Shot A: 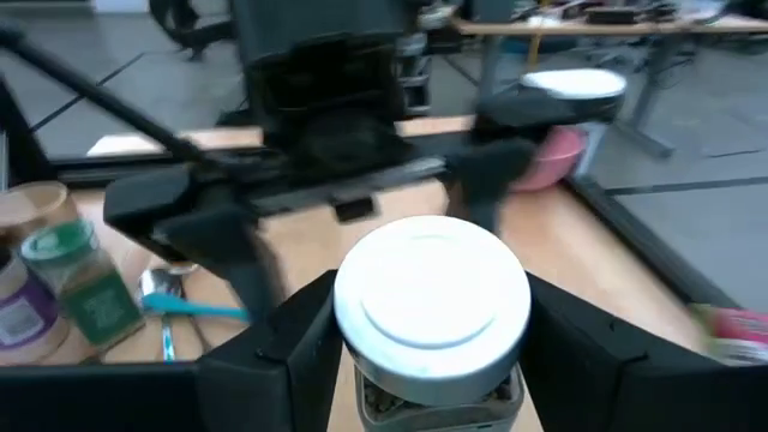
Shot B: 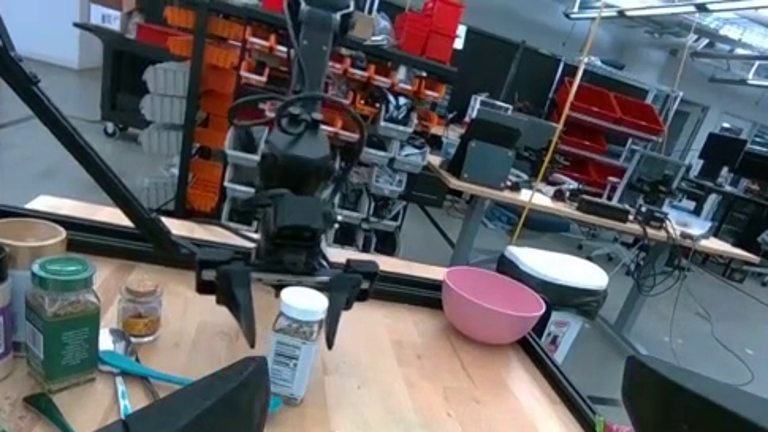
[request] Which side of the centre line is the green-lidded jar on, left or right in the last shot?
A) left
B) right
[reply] A
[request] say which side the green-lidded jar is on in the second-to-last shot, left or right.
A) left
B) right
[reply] A
